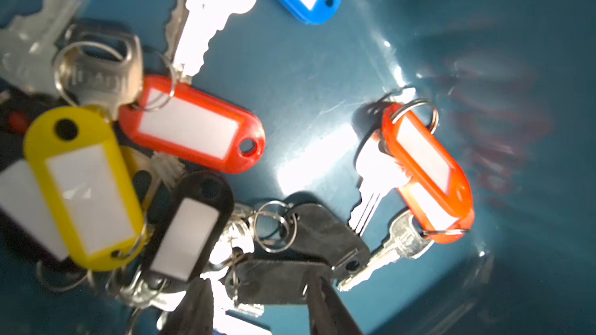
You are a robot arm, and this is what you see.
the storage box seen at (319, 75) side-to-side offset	Right: 0.020 m
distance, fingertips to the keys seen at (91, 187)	0.064 m
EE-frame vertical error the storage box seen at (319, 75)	Up: 0.063 m
